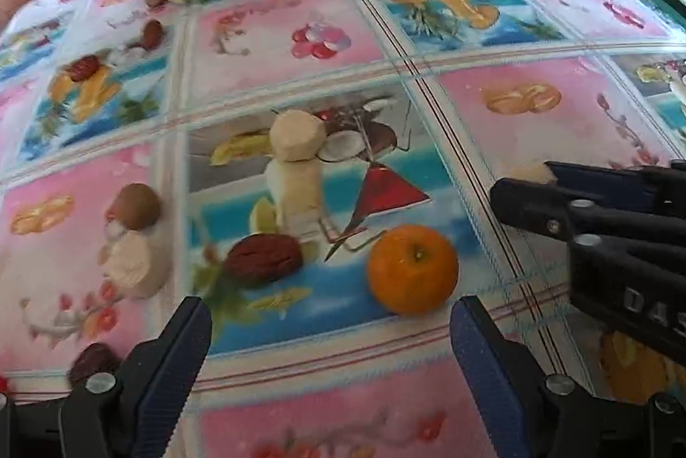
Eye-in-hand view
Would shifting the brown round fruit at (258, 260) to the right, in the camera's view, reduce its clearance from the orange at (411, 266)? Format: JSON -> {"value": "yes"}
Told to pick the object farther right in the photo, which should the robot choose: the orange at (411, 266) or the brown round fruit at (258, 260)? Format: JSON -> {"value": "the orange"}
